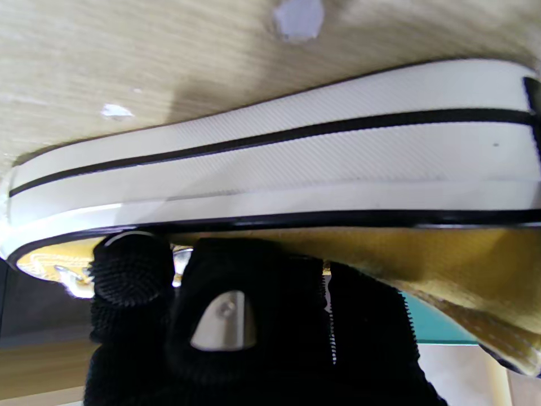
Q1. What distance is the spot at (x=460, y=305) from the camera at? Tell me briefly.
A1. Somewhere near 77 mm.

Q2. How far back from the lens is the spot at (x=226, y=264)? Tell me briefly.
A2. About 72 mm from the camera.

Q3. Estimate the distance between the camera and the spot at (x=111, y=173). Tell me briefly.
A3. I'd estimate 94 mm.

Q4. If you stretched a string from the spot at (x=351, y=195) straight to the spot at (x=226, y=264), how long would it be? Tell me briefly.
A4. I'd say 33 mm.

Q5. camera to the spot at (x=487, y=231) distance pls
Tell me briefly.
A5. Its depth is about 68 mm.

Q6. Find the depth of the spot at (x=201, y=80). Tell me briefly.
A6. 69 mm, roughly.

